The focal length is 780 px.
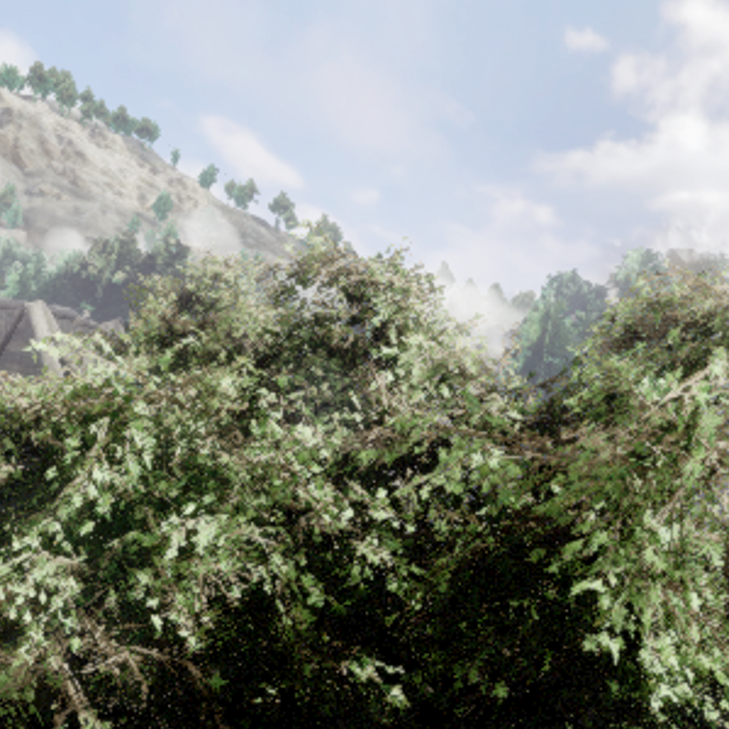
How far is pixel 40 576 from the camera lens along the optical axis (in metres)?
4.08

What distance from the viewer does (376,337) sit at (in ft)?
24.0

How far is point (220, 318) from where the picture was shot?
7899 mm

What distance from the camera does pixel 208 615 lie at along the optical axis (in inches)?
170

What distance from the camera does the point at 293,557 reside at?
468 cm

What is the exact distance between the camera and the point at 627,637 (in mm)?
3875

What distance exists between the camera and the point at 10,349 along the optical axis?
948 inches

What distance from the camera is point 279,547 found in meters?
4.65

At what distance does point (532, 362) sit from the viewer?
44433 millimetres
